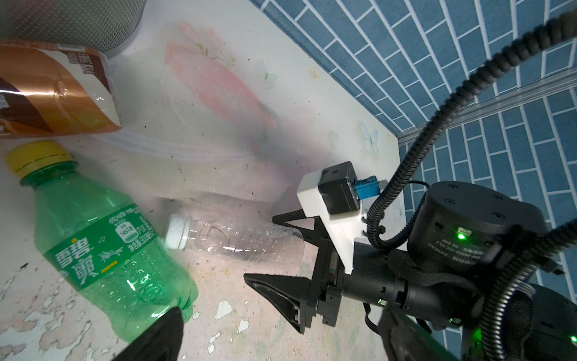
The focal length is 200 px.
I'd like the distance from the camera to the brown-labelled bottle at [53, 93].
approximately 5.3 inches
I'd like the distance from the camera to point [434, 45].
approximately 17.7 inches
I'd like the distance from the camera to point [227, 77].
approximately 11.7 inches
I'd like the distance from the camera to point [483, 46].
approximately 17.6 inches
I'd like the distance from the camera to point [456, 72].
approximately 20.3 inches
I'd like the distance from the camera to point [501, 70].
approximately 3.6 inches
